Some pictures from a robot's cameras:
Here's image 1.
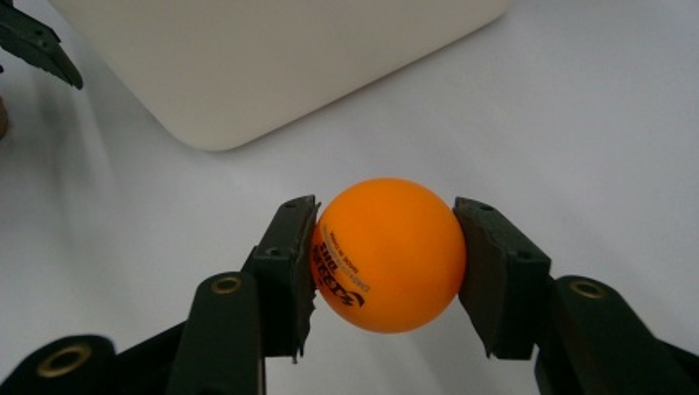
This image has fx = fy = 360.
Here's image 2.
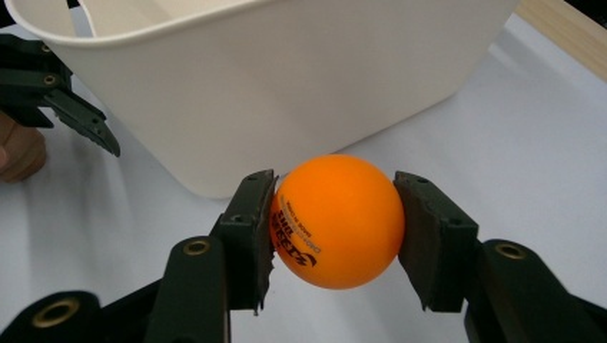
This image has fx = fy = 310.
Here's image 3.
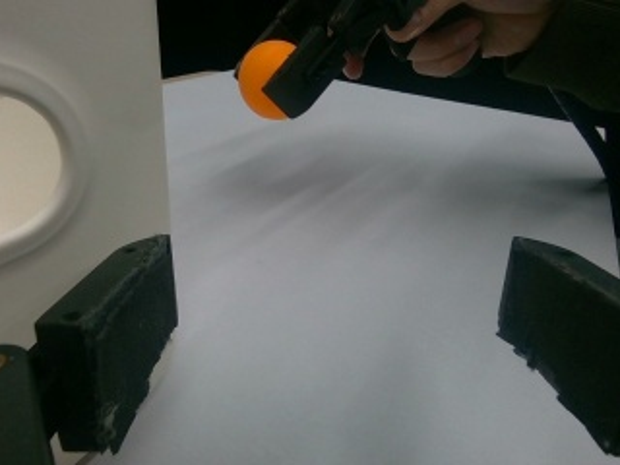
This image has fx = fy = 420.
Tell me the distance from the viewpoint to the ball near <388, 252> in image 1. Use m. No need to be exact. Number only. 0.08
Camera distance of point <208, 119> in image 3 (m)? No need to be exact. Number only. 0.42
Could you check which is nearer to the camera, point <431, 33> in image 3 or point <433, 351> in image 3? point <433, 351> in image 3
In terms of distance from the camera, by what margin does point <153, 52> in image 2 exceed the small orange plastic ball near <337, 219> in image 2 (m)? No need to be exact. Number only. 0.02
